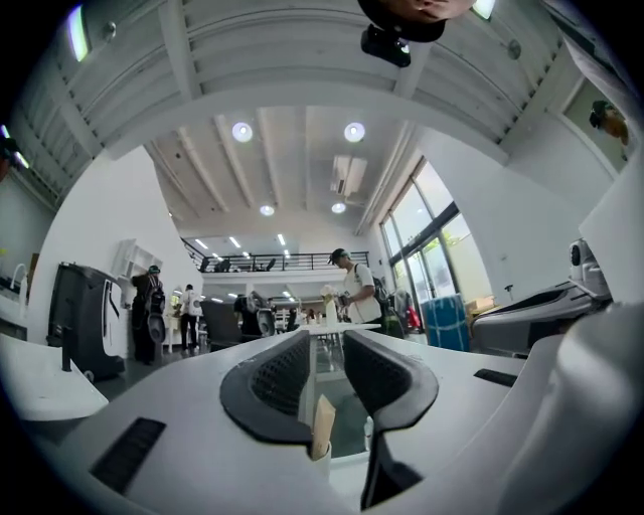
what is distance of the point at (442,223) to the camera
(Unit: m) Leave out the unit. 2.743
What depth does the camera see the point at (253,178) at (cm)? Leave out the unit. 482.5
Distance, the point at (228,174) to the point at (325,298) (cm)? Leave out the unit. 574.8
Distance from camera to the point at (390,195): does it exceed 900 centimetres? No
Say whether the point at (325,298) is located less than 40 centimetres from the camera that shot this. No
